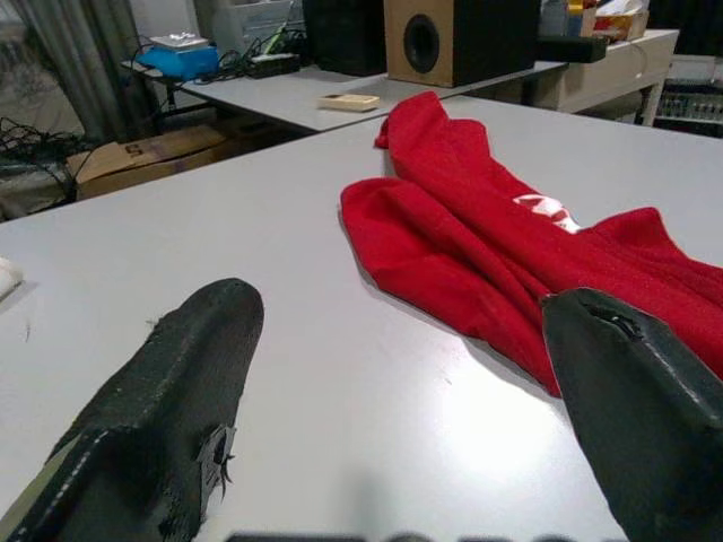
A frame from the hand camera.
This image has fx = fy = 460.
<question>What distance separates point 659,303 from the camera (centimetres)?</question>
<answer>27.8 centimetres.</answer>
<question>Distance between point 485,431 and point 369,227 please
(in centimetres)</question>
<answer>21.8 centimetres.</answer>
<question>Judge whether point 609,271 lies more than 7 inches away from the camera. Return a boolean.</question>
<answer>True</answer>
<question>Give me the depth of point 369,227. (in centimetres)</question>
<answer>40.3 centimetres.</answer>
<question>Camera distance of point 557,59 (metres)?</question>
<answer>1.066 metres.</answer>
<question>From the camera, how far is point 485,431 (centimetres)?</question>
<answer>22.8 centimetres.</answer>
